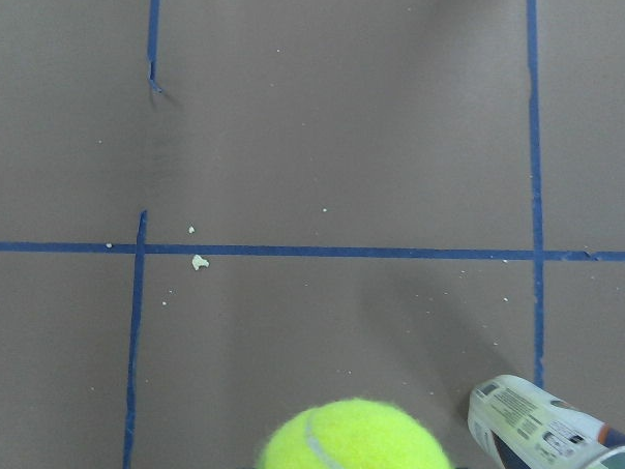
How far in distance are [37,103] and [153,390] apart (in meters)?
0.318

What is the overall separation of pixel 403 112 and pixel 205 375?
0.328 m

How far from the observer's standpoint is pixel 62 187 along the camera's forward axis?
0.492m

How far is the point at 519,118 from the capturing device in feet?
1.580

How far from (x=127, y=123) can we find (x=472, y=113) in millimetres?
351

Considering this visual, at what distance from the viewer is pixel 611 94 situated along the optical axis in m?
0.481

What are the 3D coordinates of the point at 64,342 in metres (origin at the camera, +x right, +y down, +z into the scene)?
(-0.246, 0.107, 0.481)

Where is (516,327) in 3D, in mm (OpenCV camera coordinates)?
(200, 91, 469)

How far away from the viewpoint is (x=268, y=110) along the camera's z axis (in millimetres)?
490

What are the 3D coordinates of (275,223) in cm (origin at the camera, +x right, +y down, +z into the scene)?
(-3.7, -1.1, 48.3)

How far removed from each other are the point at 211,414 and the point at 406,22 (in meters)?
0.441

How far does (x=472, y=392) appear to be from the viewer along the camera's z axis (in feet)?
1.499

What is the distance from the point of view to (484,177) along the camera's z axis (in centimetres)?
47.9

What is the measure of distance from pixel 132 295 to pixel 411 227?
11.26 inches

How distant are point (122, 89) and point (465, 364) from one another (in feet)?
1.453

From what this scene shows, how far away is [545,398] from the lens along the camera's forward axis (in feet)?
1.216

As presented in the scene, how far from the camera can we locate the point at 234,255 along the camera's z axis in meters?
0.482

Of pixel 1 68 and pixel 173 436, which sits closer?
pixel 173 436

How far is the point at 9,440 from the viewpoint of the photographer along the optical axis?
0.476 metres
